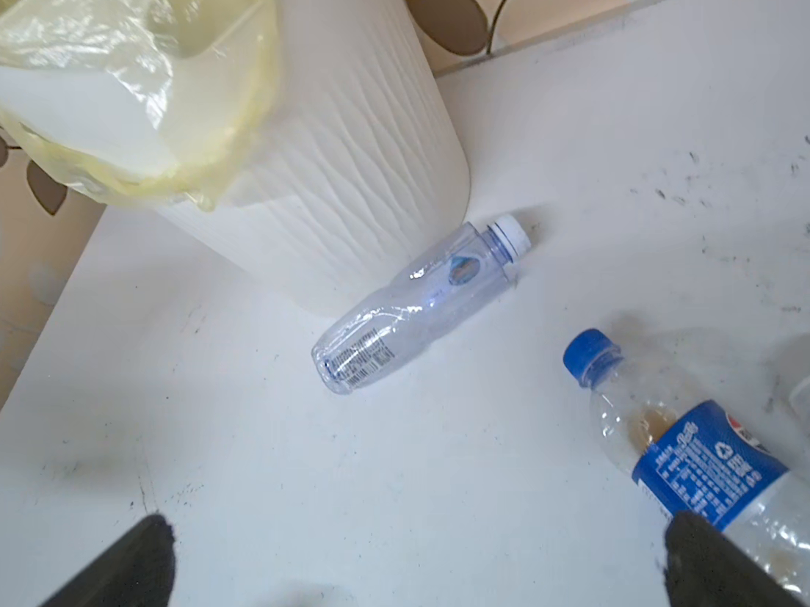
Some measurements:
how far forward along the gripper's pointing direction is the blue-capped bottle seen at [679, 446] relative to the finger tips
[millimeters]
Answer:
Looks like 111 mm.
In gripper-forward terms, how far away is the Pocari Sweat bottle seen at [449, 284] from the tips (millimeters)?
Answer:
Still 254 mm.
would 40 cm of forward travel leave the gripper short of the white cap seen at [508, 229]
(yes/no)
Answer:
No.
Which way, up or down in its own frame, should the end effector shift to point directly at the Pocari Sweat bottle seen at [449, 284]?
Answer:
It's down in the gripper's frame.
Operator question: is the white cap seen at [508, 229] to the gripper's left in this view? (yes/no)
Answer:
No.
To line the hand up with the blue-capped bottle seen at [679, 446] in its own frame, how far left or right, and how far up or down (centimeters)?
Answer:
Shift 12.3 cm to the right and 8.8 cm down.
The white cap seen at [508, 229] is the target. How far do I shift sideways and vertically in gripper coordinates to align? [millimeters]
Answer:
The in-plane displacement from the gripper axis to the white cap seen at [508, 229] amounts to 66 mm to the right and 52 mm down.
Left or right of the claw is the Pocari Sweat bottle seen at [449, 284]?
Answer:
Going by the photo, right.
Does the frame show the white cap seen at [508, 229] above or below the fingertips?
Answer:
In the frame, the white cap seen at [508, 229] is above the fingertips.
